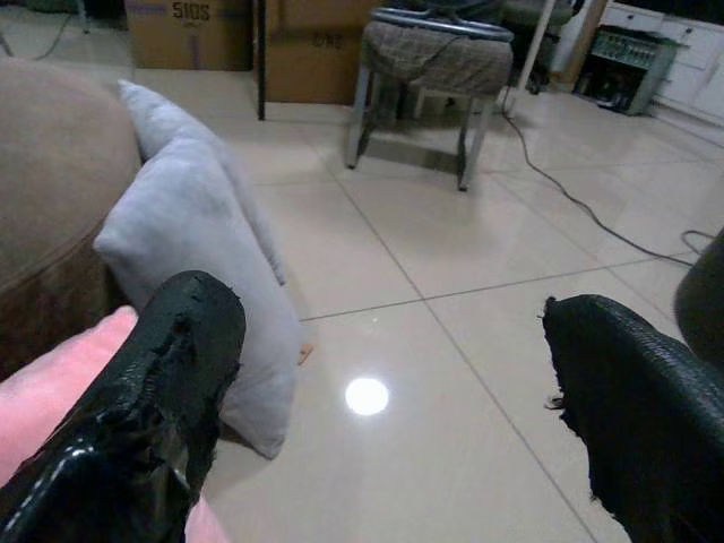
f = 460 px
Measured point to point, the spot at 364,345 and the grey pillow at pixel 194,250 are 439 mm apart.
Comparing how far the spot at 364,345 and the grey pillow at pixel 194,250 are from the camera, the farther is the spot at 364,345.
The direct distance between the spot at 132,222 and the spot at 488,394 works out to 642 mm.
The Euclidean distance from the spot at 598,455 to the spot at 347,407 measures 702 mm.
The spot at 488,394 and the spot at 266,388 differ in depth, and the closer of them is the spot at 266,388.
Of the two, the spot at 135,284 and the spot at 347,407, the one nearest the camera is the spot at 135,284.
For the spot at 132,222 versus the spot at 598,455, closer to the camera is the spot at 598,455.
